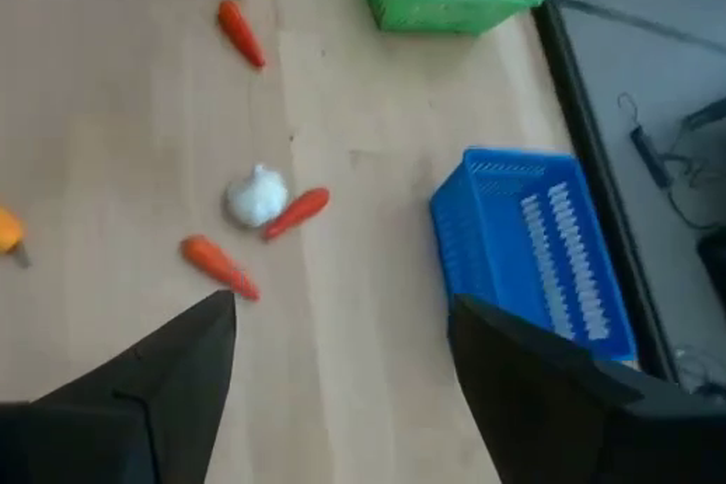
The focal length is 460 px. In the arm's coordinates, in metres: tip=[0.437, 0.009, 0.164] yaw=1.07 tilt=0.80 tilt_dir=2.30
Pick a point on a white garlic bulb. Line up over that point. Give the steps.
White garlic bulb: pixel (257, 197)
Going straight down, the gripper lands at: (216, 371)
Gap right in the picture ~ 0.012 m
Gap up in the picture ~ 0.098 m
Picture right, in the arm's axes = (cos(yaw), sin(yaw)) = (cos(1.07), sin(1.07)) = (0.480, 0.877)
Picture up, in the arm's axes = (-sin(yaw), cos(yaw)) = (-0.877, 0.480)
Move = gap right * picture right + gap up * picture up = 0.012 * (0.480, 0.877) + 0.098 * (-0.877, 0.480) = (-0.080, 0.058) m
Target = tip + move = (0.437, 0.009) + (-0.080, 0.058) = (0.357, 0.067) m
Length of the move = sqrt((-0.080)**2 + 0.058**2) = 0.099 m
Lined up before the move (within 0.02 m)? 0.099 >= 0.02, so no
